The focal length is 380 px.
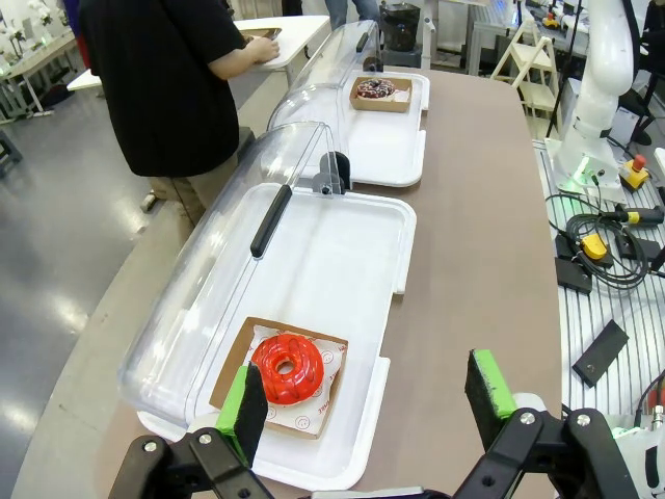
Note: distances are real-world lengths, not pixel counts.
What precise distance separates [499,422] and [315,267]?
0.483m

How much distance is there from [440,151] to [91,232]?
6.721 feet

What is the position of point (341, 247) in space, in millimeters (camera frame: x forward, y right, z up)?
(590, 15, 10)

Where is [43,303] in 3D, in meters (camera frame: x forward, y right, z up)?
(1.644, -1.590, -0.268)

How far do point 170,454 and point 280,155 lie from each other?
429mm

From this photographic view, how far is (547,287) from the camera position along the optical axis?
52.1 centimetres

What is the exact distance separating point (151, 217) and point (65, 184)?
1.044 m

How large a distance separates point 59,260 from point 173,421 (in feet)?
6.981

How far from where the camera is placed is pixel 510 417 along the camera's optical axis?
3.48 inches

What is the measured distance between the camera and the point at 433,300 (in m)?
0.527

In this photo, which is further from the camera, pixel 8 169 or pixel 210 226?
pixel 8 169

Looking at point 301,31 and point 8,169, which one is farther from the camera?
point 8,169

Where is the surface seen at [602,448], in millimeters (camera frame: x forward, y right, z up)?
(68, 68, -49)

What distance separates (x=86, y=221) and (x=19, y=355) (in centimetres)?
92.8

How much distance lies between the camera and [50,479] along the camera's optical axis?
1055 mm

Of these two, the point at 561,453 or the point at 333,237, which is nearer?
the point at 561,453

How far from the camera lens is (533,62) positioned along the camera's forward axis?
5.004 ft

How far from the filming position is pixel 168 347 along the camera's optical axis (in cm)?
32.2

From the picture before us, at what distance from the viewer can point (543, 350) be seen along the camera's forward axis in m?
0.462

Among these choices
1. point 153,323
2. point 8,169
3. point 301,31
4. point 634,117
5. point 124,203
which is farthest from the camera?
point 8,169

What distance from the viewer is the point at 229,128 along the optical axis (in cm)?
87.0

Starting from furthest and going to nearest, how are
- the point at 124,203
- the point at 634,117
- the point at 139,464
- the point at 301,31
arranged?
the point at 124,203, the point at 634,117, the point at 301,31, the point at 139,464

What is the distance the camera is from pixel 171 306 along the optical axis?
35.4 centimetres
